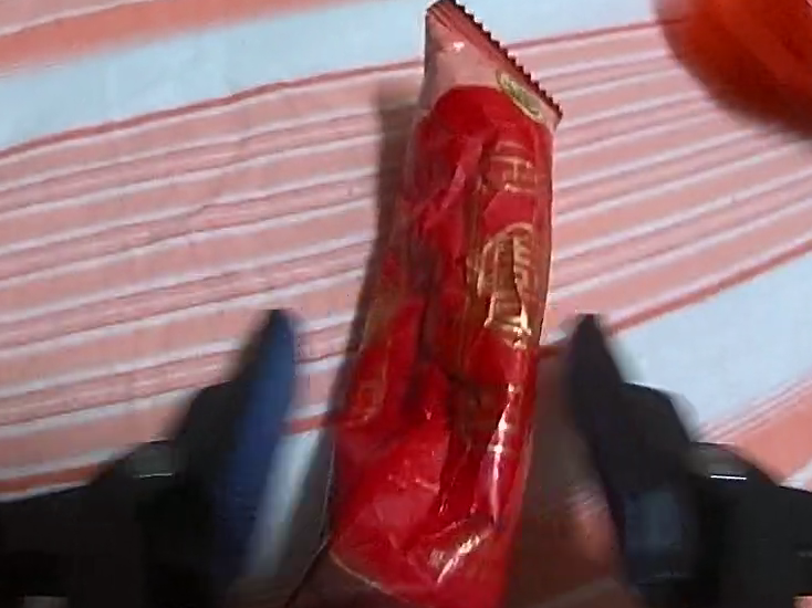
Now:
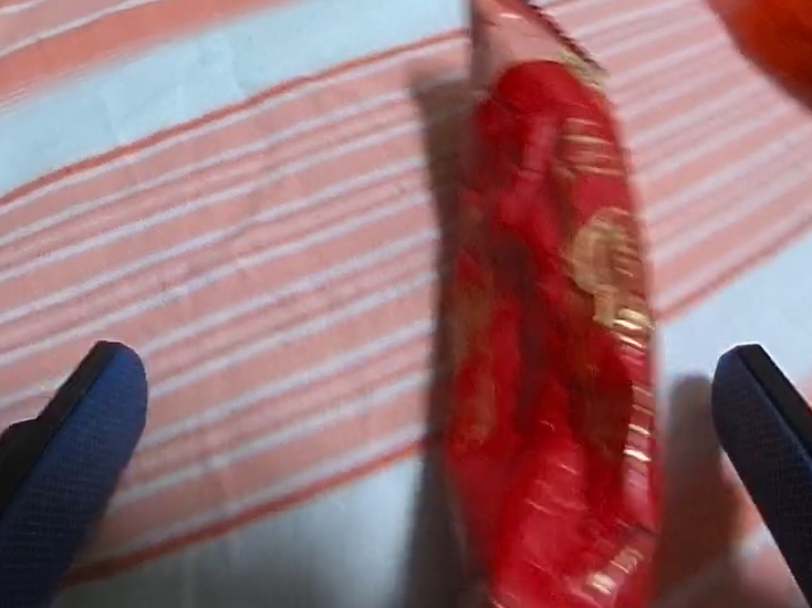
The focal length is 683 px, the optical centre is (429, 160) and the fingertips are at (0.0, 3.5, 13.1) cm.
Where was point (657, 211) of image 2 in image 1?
[593, 245]
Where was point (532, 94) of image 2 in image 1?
[468, 116]
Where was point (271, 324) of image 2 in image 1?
[211, 294]
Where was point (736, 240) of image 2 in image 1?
[669, 280]
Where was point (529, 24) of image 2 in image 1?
[481, 55]
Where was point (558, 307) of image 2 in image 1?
[453, 308]
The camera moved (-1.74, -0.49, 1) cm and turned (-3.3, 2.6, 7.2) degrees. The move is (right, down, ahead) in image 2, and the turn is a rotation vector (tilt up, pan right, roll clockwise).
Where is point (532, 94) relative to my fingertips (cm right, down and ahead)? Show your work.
Match in image 1: (468, 116)
Lens distortion: small
With the camera's turn undone = (468, 116) rotated by (3.3, -2.6, -7.2) degrees = (429, 74)
Parallax in x = 429 - 532 = -103 px
Pixels from centre = 429 - 429 = 0 px
Depth = (focal length · move right - pixels from centre · move ahead) / parallax = (683 · (-1.74) - 0 · 1) / (-103) = (-1188.42 - 0) / (-103) = -1188.42 / (-103) = 11.5 cm
Right of the camera = (x - centre x) · depth / focal length = (532 - 429) · 11.5 / 683 = 1.7 cm
Down from the camera = (y - centre y) · depth / focal length = (94 - 160) · 11.5 / 683 = -1.1 cm
From the fingertips = (right, down, depth) - fingertips = (1.7, -1.1, 11.5) - (0.0, 3.5, 13.1) = (1.7, -4.6, -1.6) cm
If I closed now, would that point be between the fingertips? no
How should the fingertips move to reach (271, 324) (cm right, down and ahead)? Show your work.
Match in image 1: (211, 294)
Lens distortion: small
With the camera's turn undone = (211, 294) rotated by (3.3, -2.6, -7.2) degrees = (195, 284)
Parallax in x = 195 - 271 = -76 px
Pixels from centre = 195 - 429 = -234 px
Depth = (focal length · move right - pixels from centre · move ahead) / parallax = (683 · (-1.74) - (-234) · 1) / (-76) = (-1188.42 - (-234)) / (-76) = -954.42 / (-76) = 12.6 cm
Right of the camera = (x - centre x) · depth / focal length = (271 - 429) · 12.6 / 683 = -2.9 cm
Down from the camera = (y - centre y) · depth / focal length = (324 - 160) · 12.6 / 683 = 3.0 cm
From the fingertips = (right, down, depth) - fingertips = (-2.9, 3.0, 12.6) - (0.0, 3.5, 13.1) = (-2.9, -0.5, -0.5) cm
If I closed now, would that point be between the fingertips? maybe
